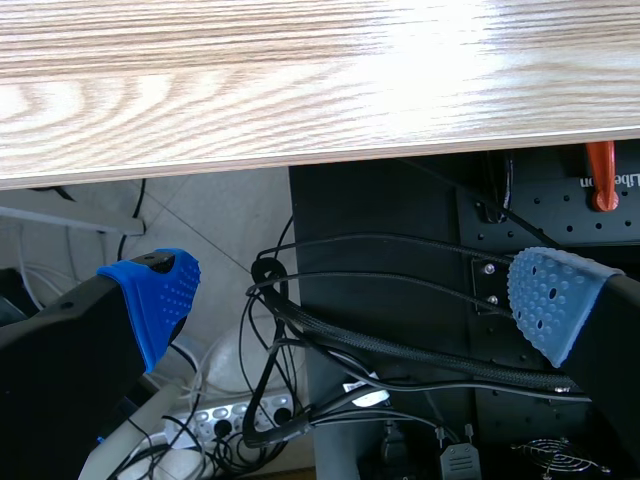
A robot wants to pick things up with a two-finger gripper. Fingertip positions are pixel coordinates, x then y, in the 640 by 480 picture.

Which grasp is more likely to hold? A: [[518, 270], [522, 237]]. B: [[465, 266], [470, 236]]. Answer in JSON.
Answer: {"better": "B", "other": "misses"}

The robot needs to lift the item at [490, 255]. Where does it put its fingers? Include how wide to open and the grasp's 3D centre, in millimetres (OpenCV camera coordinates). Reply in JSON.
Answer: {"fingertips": [[415, 261], [418, 222]], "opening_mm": 30, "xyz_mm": [71, -5, 298]}

